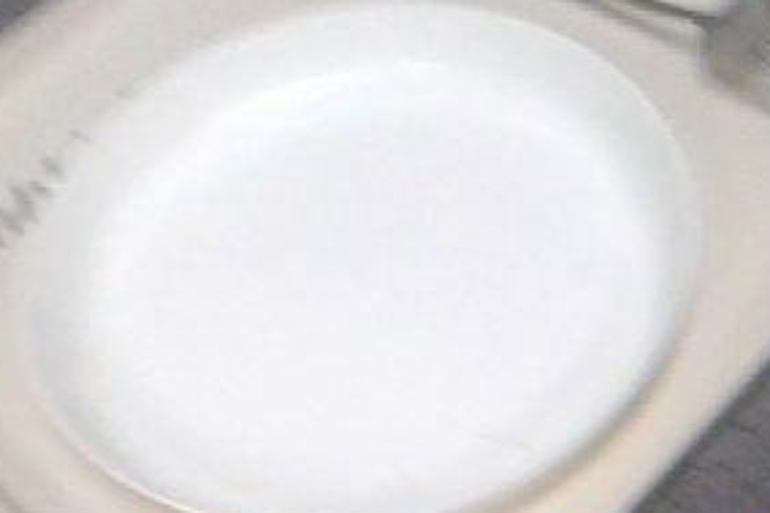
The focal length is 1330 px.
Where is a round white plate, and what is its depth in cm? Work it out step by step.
Pixel: (361, 267)
Endpoints: (31, 354), (692, 189)
Apparent size = √((692 − 31)² + (354 − 189)²) = 681 px
Physical size ≈ 18.0 cm
Distance = focal length × physical size ÷ apparent size = 1330 × 18.0 ÷ 681 = 35.2 cm
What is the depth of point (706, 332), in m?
0.344
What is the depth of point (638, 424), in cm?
33.0
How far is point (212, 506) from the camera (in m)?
0.326
